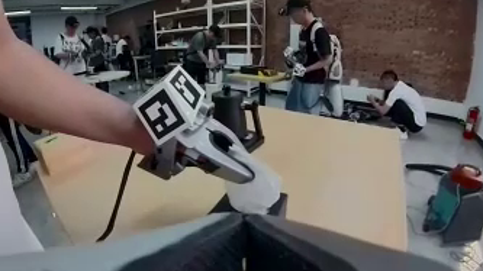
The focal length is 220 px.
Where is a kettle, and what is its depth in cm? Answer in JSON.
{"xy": [229, 103], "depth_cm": 68.9}
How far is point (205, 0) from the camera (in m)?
4.932
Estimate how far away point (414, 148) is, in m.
2.184
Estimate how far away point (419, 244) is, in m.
1.014
